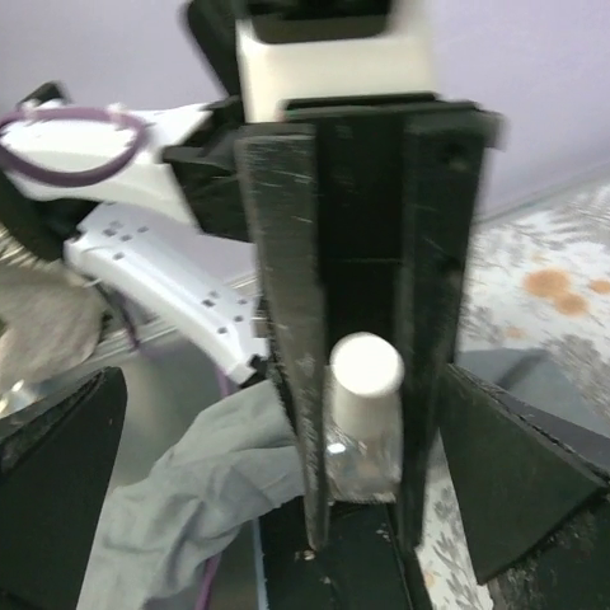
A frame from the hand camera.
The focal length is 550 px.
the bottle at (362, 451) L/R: right
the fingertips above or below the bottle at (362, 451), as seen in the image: above
